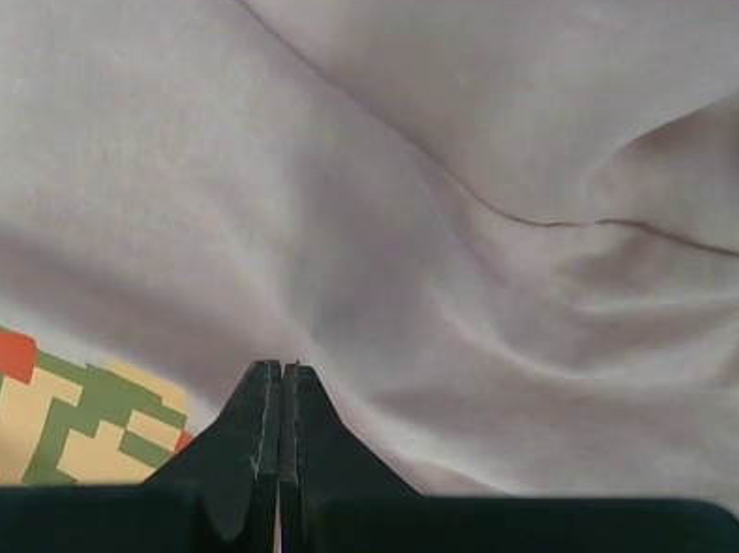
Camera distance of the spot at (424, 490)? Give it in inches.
approximately 7.2 inches
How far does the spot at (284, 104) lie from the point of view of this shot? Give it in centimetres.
approximately 15.5 centimetres
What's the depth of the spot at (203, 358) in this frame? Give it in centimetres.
approximately 17.5 centimetres
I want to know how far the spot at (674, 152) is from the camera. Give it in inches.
approximately 6.1 inches
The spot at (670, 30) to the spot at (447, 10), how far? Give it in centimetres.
approximately 4.1 centimetres
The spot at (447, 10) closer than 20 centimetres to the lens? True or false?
true
